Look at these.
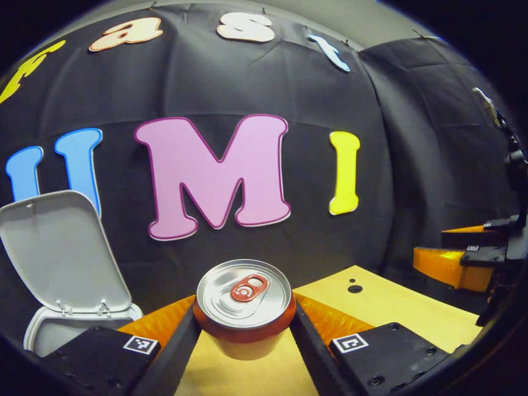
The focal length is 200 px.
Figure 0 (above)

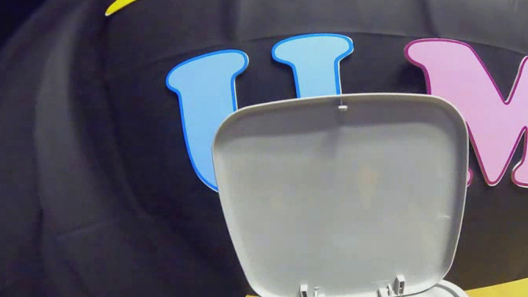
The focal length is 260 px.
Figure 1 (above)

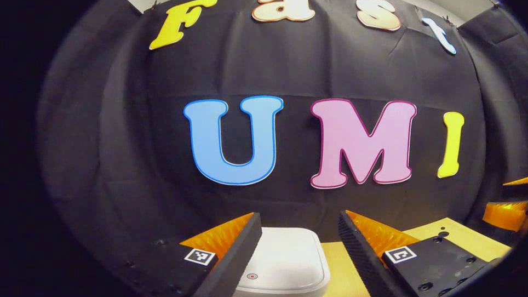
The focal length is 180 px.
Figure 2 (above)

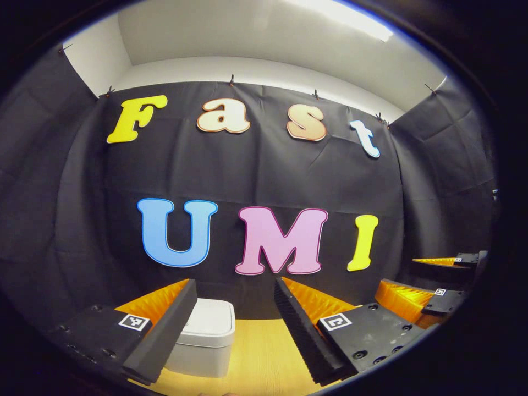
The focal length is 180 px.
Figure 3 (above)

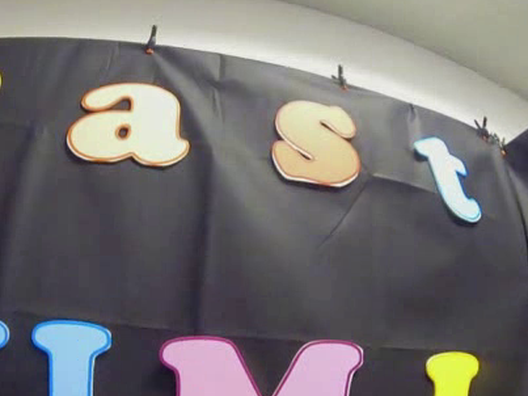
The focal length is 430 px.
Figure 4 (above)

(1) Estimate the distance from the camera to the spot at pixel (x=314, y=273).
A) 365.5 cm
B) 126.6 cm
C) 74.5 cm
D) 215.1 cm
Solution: C
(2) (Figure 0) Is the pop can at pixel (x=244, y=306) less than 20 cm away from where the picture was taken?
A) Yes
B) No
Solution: A
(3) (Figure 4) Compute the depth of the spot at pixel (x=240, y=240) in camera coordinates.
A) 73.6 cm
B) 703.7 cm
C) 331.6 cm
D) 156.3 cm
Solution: A
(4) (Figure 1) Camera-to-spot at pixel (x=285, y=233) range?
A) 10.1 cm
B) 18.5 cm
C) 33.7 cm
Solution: B
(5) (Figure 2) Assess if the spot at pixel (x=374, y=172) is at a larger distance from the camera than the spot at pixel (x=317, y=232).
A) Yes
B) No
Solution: B
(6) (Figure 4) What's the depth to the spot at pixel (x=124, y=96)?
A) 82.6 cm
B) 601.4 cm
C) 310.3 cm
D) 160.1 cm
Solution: A
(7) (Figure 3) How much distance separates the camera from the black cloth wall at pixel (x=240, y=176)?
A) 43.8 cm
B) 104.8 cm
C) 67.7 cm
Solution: C
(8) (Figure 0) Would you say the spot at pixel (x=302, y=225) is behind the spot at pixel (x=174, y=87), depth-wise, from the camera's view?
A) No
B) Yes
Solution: B
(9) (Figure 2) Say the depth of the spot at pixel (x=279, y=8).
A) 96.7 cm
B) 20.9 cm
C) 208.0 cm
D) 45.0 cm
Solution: D
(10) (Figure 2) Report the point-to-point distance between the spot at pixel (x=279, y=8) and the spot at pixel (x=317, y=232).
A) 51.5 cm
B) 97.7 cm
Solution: B
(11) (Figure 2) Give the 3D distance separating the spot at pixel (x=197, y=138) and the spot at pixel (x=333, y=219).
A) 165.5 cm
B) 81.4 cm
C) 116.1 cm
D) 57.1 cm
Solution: D
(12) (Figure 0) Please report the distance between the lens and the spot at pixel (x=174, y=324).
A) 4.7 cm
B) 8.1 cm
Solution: B
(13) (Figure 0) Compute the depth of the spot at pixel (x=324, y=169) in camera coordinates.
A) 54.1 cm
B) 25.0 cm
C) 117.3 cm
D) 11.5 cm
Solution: A
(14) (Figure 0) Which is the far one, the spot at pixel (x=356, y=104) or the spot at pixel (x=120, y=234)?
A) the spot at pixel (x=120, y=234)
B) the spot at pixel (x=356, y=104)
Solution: B
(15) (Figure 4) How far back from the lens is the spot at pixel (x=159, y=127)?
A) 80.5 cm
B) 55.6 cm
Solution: A
